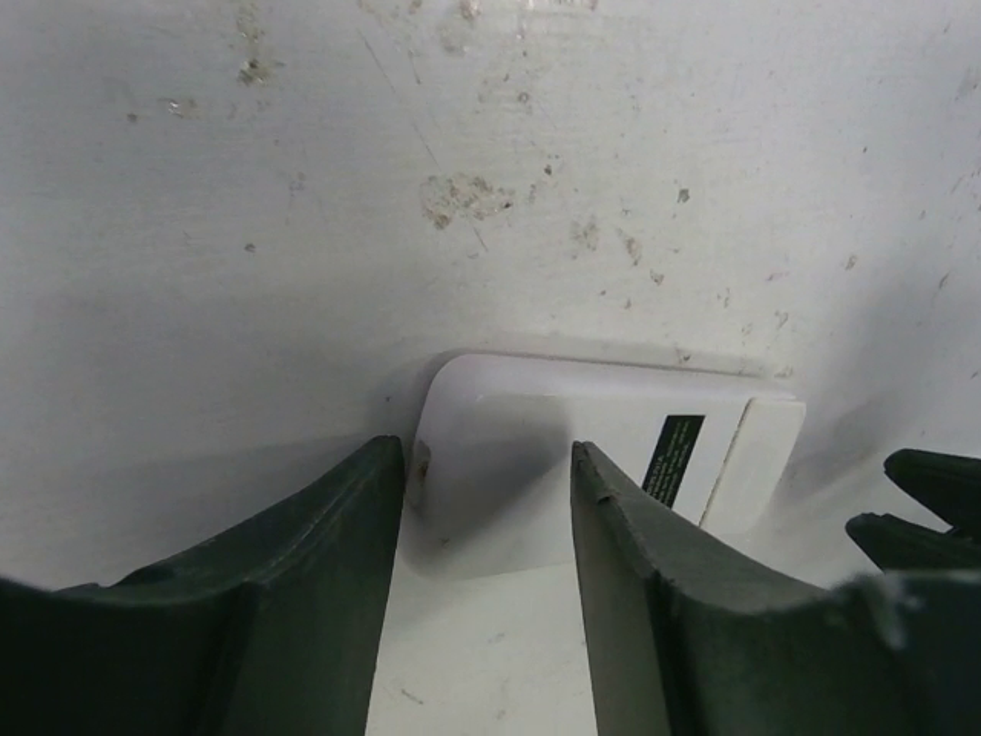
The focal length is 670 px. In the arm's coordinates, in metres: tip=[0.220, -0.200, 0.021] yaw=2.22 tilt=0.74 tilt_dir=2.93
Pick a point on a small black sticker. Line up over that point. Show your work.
Small black sticker: at (681, 430)
Spot straight below the gripper: (485, 451)
Error right in the image: about 0.061 m
Error up in the image: about -0.012 m (measured parallel to the ground, though from here the point appears above the landing spot)
Image right, in the arm's axes = (cos(yaw), sin(yaw)) = (cos(2.22), sin(2.22)) = (-0.605, 0.797)
Image up, in the arm's axes = (-sin(yaw), cos(yaw)) = (-0.797, -0.605)
Move = error right * image right + error up * image up = 0.061 * (-0.605, 0.797) + (-0.012) * (-0.797, -0.605) = (-0.027, 0.056) m
Target = tip + move = (0.220, -0.200) + (-0.027, 0.056) = (0.193, -0.144) m
Length of the move = sqrt((-0.027)^2 + 0.056^2) = 0.062 m
Lined up to begin with (within 0.02 m)? 0.062 >= 0.02, so no
